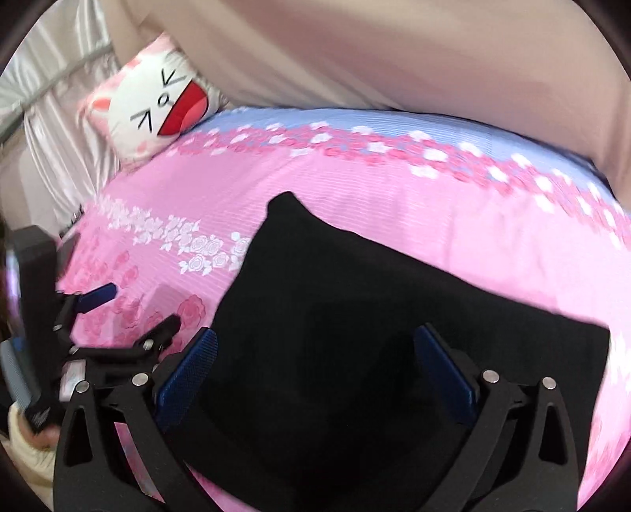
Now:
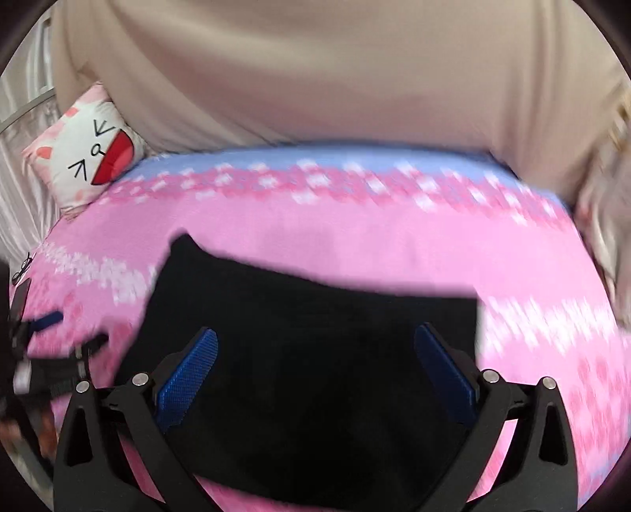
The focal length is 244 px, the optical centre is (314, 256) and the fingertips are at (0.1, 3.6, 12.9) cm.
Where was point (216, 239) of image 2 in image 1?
[323, 204]
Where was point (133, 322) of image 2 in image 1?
[206, 300]
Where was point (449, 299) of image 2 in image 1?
[579, 323]
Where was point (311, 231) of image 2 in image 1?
[438, 213]
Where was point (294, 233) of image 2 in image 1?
[419, 212]
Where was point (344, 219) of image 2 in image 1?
[468, 203]
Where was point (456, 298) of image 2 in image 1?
[589, 324]
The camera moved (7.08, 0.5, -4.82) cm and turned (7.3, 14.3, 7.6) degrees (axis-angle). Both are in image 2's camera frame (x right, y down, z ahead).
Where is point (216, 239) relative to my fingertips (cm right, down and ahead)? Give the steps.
Same point in image 1: (323, 204)
Lens distortion: too large to triangulate
Depth ≈ 32.3 cm
Right of the camera ≈ -13.7 cm
Down from the camera ≈ -2.4 cm
Offset = (right, down, depth) - fingertips = (-13.7, -2.4, 32.3) - (0.1, 3.6, 12.9) = (-13.8, -6.0, 19.4) cm
Between the fingers? no
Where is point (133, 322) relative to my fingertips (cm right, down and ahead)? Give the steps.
Same point in image 1: (206, 300)
Lens distortion: too large to triangulate
Depth ≈ 22.9 cm
Right of the camera ≈ -22.1 cm
Down from the camera ≈ 8.2 cm
Offset = (right, down, depth) - fingertips = (-22.1, 8.2, 22.9) - (0.1, 3.6, 12.9) = (-22.2, 4.6, 10.0) cm
Between the fingers? no
